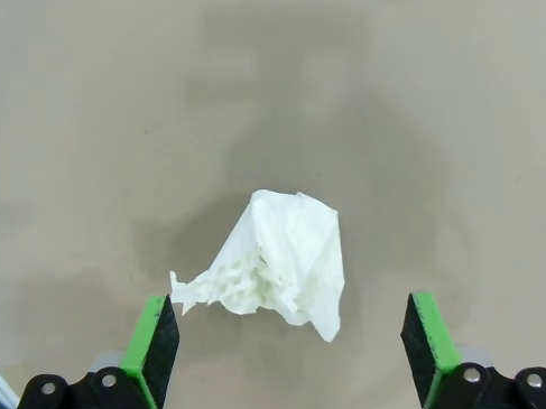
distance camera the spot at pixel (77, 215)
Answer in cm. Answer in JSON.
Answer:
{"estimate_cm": 20.5}
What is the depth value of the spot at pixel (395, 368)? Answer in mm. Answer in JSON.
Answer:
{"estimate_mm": 225}
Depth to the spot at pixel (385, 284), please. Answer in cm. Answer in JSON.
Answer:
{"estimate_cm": 21.1}
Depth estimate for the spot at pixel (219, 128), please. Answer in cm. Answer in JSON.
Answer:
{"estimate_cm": 19.2}
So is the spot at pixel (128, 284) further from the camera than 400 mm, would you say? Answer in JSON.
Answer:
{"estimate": false}
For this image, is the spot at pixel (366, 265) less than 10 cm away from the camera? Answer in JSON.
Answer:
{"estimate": false}
